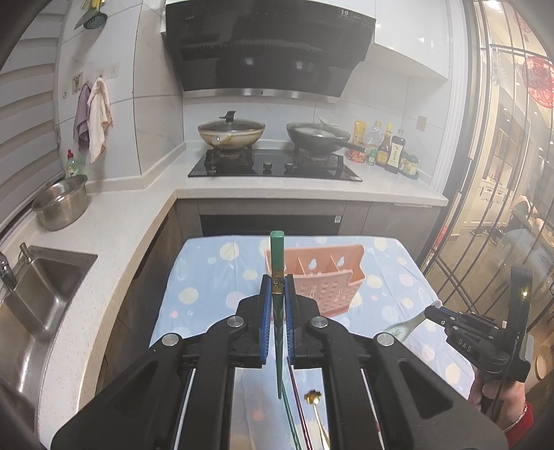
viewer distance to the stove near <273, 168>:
934 millimetres
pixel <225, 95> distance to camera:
1003 millimetres
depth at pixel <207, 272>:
484 millimetres
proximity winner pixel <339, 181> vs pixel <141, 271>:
Pixel <141, 271>
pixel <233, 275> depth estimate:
483 millimetres
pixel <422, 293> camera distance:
457 millimetres
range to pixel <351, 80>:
1044 millimetres
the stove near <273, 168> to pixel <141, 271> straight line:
692 millimetres
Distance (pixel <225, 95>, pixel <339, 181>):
782 millimetres
